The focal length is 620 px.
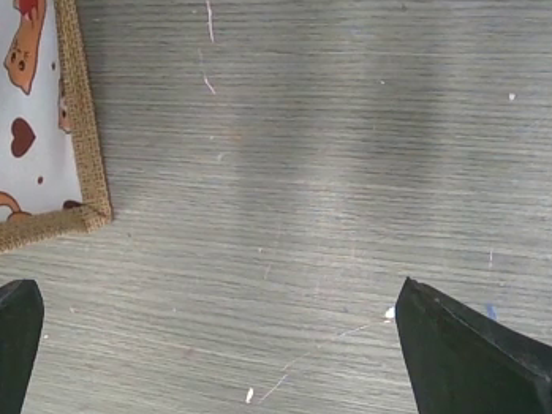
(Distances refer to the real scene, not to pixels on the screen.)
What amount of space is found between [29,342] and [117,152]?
0.155 meters

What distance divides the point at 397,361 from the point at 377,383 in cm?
1.4

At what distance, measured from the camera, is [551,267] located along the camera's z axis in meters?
0.249

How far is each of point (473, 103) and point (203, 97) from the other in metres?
0.109

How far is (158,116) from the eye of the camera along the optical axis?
0.273 metres

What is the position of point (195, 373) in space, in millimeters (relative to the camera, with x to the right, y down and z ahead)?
(-39, 81, 297)

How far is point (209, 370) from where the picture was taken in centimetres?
29.5

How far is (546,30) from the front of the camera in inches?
9.14

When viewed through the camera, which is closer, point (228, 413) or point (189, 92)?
point (189, 92)

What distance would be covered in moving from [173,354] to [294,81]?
0.466ft

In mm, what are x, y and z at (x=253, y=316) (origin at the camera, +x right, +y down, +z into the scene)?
(-10, 50, 283)

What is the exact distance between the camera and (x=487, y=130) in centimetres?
24.4

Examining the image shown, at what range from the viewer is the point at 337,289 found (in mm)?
272

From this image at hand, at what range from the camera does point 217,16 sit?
25.8 centimetres

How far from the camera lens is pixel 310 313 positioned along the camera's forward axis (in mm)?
277

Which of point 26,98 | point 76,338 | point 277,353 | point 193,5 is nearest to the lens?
point 26,98

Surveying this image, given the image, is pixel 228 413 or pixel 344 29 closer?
pixel 344 29

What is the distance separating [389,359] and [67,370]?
165mm

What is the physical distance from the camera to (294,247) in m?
0.272

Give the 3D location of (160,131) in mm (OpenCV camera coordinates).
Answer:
(-52, -33, 275)

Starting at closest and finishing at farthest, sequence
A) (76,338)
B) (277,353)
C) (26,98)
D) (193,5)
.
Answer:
(26,98)
(193,5)
(277,353)
(76,338)

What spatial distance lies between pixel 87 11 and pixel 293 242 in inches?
5.37
